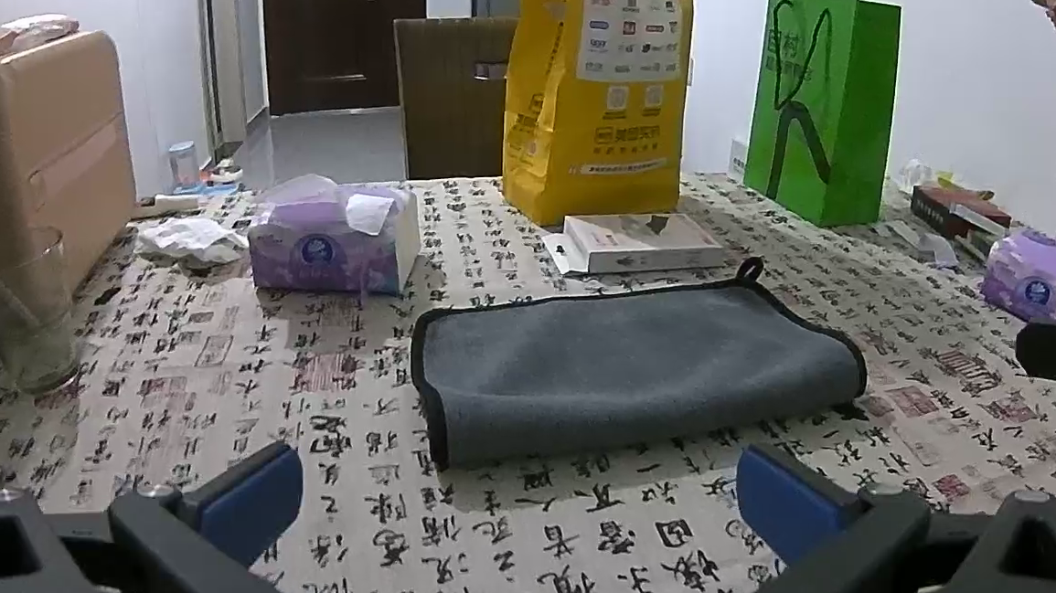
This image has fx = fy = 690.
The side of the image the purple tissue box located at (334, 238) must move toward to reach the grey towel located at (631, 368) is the right.
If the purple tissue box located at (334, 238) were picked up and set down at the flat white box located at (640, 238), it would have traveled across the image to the right.
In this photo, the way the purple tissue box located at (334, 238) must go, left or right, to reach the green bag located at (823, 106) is right.
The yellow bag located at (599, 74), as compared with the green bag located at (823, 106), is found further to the left in the image.
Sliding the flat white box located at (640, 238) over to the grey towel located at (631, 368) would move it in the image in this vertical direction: down.
